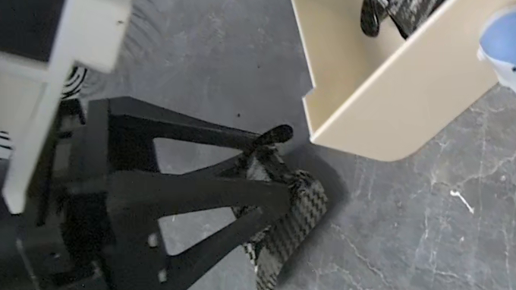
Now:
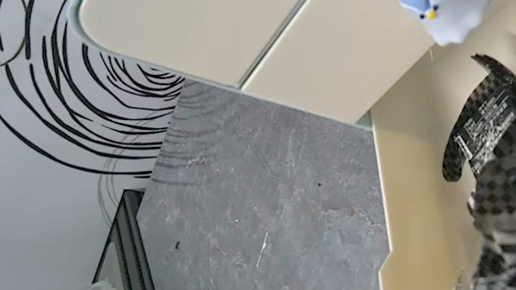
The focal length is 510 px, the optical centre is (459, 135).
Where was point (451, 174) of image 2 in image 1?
[371, 31]
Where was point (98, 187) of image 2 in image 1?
out of view
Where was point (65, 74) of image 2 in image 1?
out of view
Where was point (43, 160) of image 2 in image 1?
out of view
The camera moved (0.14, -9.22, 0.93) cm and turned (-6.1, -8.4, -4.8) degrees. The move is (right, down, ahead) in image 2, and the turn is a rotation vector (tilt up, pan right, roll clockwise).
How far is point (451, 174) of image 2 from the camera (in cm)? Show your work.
Same point in image 1: (371, 31)
Lens distortion: small, but non-square pixels can throw off triangulation
Estimated depth ~ 23.5 cm
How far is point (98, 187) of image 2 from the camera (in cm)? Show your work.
Same point in image 1: out of view, so can't triangulate
Estimated depth ~ 67.8 cm
